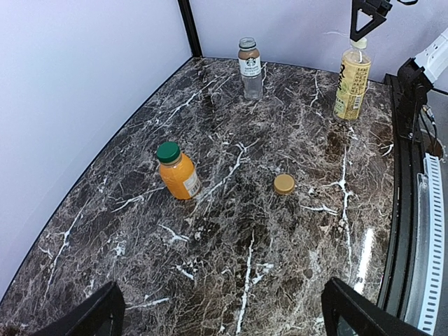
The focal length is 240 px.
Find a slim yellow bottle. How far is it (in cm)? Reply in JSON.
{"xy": [357, 62], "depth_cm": 38.6}
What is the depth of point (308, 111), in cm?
56.0
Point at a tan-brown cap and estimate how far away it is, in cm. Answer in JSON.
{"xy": [283, 182], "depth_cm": 43.9}
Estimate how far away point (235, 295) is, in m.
0.340
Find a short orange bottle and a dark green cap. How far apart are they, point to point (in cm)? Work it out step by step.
Short orange bottle: pixel (178, 171), depth ≈ 40.5 cm
Dark green cap: pixel (169, 150), depth ≈ 39.1 cm
Offset across the image ≈ 3.7 cm
Depth offset = 40.5 - 39.1 = 1.4 cm
Straight-line distance = √(offset across the image² + depth offset²) = √(3.7² + 1.4²) = 4.0 cm
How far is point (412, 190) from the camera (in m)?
0.374
